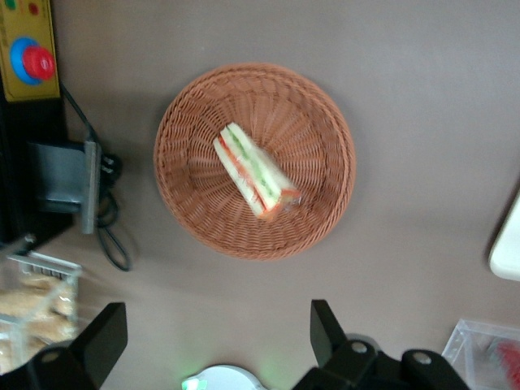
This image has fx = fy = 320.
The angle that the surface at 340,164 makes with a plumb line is 27°.
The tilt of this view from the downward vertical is 22°.
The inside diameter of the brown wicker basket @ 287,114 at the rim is 27.5 cm.
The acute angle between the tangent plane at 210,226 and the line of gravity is 34°.
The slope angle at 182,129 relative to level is 58°.
